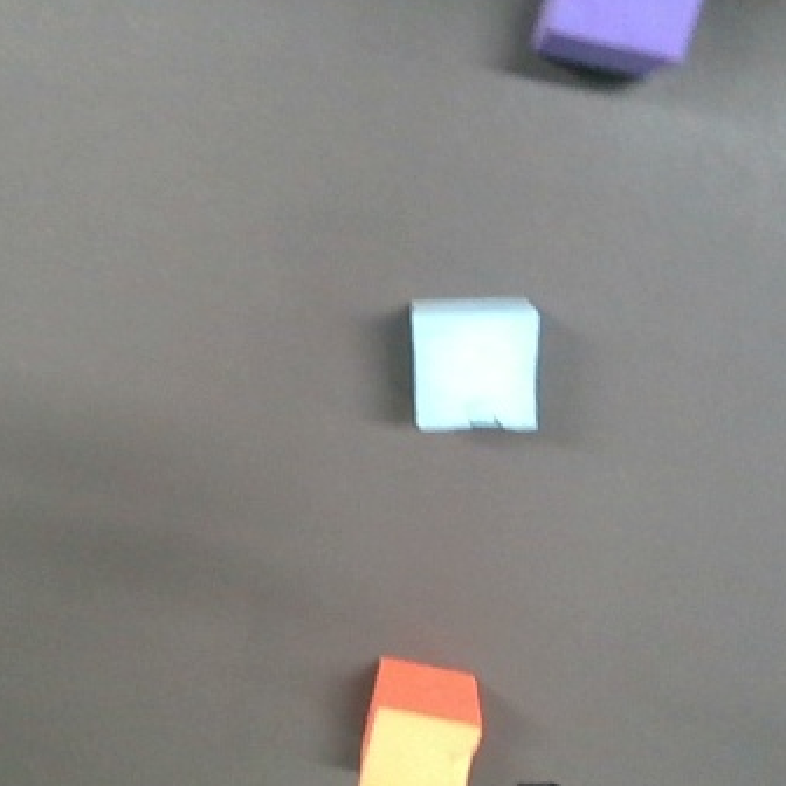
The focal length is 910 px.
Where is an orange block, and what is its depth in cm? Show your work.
Position in the image: (422, 733)
Edge pixels: (365, 727), (475, 750)
Span in the image = √((475 - 365)² + (750 - 727)²) = 112 px
Real span ≈ 6.3 cm
Distance = focal length · real span / span in the image = 910 · 6.3 / 112 = 51.2 cm
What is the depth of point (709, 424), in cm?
50.1
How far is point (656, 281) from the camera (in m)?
0.48
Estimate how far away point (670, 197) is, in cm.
47.0
